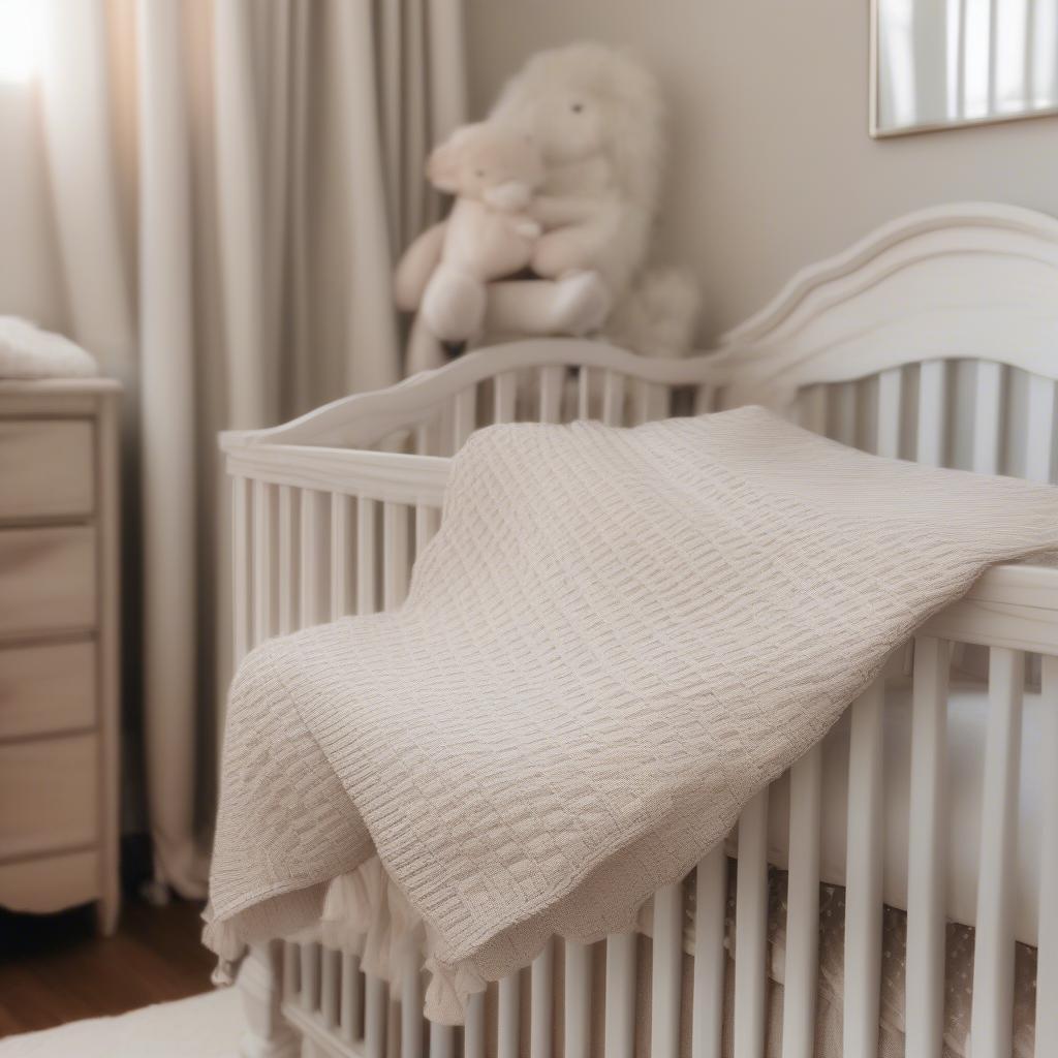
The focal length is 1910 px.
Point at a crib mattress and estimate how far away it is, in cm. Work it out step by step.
Location: (958, 804)
Edge pixels: (770, 795), (1040, 807)
Size in the image = √((1040 − 770)² + (807 − 795)²) = 270 px
Real size ≈ 28.3 cm
Distance = focal length × real size / size in the image = 1910 × 28.3 / 270 = 200.2 cm
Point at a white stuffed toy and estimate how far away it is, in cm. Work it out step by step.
Location: (589, 209)
Edge pixels: (586, 43), (589, 329)
Size in the image = √((589 − 586)² + (329 − 43)²) = 286 px
Real size ≈ 46.7 cm
Distance = focal length × real size / size in the image = 1910 × 46.7 / 286 = 311.9 cm
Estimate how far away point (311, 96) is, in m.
3.35
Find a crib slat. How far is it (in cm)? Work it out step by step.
Location: (240, 566)
Edge pixels: (238, 663), (240, 477)
Size in the image = √((240 − 238)² + (663 − 477)²) = 186 px
Real size ≈ 26.4 cm
Distance = focal length × real size / size in the image = 1910 × 26.4 / 186 = 271.1 cm
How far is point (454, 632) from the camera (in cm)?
215.6
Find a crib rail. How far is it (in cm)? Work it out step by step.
Location: (504, 398)
Edge pixels: (221, 440), (724, 368)
Size in the image = √((724 − 221)² + (440 − 368)²) = 508 px
Real size ≈ 79.3 cm
Distance = focal length × real size / size in the image = 1910 × 79.3 / 508 = 298.2 cm
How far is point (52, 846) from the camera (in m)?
3.00
